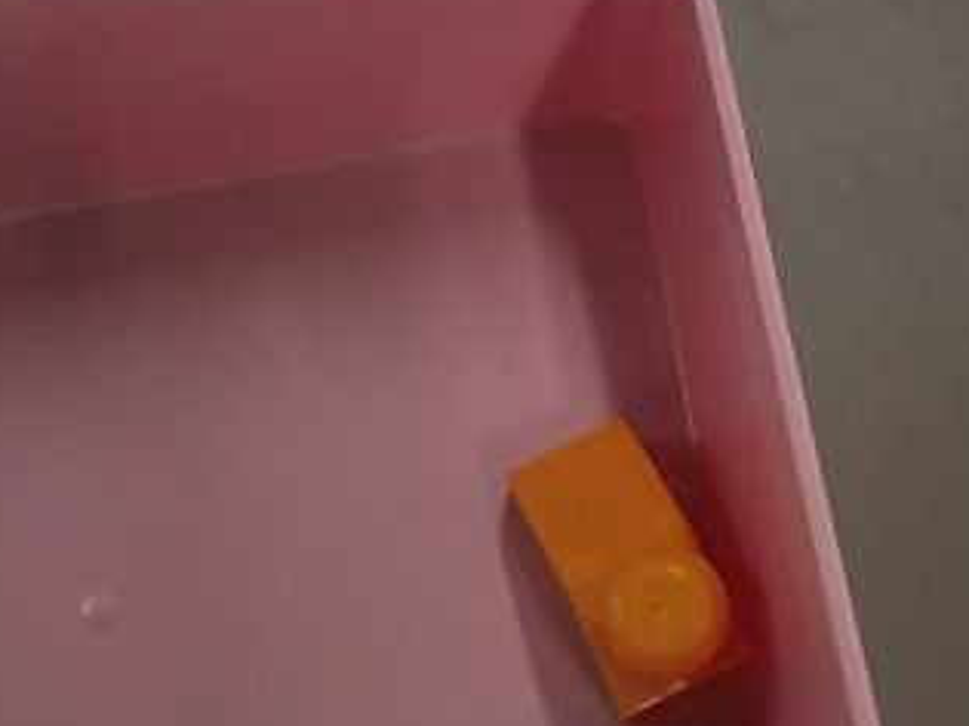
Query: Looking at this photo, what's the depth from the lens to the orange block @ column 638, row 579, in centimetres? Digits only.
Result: 29.0
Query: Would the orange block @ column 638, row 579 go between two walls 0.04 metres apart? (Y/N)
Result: Y
